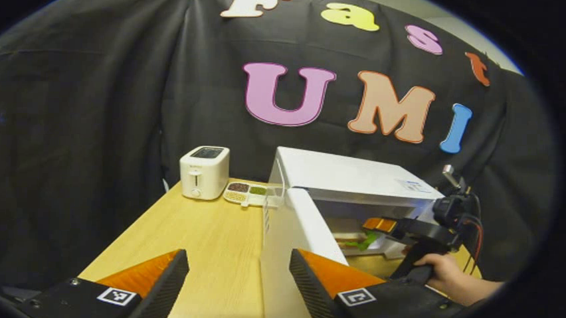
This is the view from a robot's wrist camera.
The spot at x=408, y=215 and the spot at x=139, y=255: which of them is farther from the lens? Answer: the spot at x=408, y=215
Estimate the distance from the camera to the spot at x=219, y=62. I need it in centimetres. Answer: 68.4 cm
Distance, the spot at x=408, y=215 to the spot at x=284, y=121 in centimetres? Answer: 53.1 cm
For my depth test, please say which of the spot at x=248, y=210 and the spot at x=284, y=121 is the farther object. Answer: the spot at x=284, y=121
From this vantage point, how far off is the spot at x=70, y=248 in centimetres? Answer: 33.1 cm
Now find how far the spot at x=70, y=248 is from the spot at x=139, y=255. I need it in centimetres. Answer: 33.6 cm
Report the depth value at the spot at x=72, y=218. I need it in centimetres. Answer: 35.4 cm
